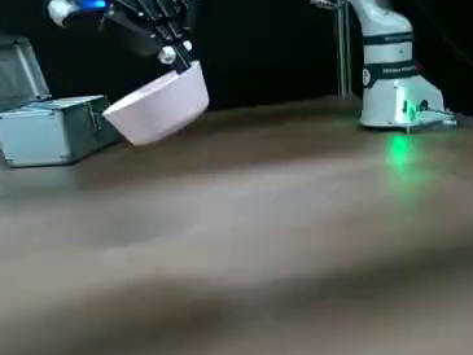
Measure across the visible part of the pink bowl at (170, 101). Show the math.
Real span ≈ 9.6 cm
Edges: (118, 130), (204, 84)
Span in pixels = √((204 − 118)² + (130 − 84)²) = 98 px
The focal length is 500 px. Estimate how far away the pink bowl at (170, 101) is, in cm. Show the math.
Distance from the camera = focal length × real span ÷ span in pixels = 500 × 9.6 ÷ 98 = 49.0 cm
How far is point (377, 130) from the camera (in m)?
1.16
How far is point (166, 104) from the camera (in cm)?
47.9
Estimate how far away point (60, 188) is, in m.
0.91
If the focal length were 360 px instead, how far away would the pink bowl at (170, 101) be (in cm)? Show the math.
Distance from the camera = focal length × real span ÷ span in pixels = 360 × 9.6 ÷ 98 = 35.3 cm
